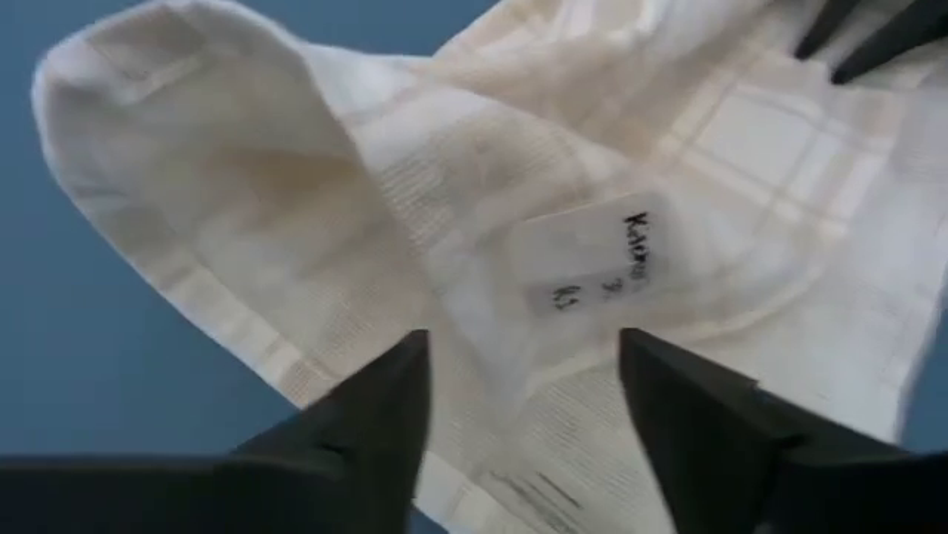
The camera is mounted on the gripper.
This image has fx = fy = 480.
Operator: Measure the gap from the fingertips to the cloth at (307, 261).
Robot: 9.3cm
